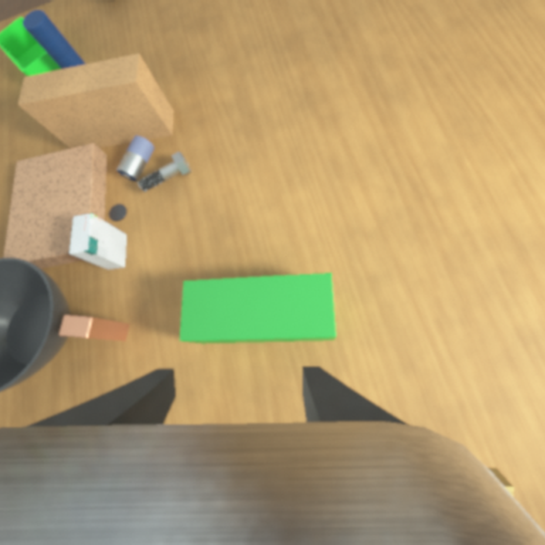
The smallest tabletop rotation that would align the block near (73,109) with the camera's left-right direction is 3 deg.
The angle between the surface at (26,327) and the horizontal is 0 deg.
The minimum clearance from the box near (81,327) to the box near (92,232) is 2.5 in.
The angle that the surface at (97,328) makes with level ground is 89 deg.
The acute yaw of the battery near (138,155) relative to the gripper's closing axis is 68 deg.
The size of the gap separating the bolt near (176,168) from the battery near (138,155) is 0.3 in.
